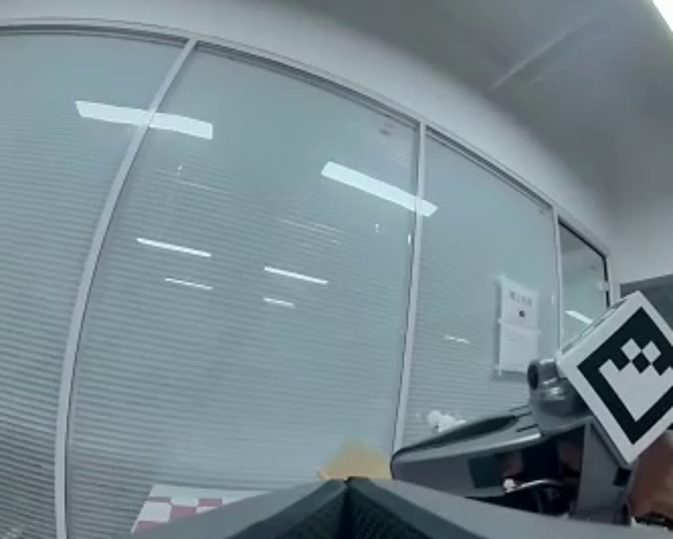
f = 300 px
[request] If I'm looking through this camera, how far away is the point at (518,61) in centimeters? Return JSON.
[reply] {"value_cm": 155.0}
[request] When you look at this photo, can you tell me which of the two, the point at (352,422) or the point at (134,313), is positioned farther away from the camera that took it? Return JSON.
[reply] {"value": "point at (352,422)"}
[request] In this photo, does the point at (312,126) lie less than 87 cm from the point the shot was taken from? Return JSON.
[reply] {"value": false}
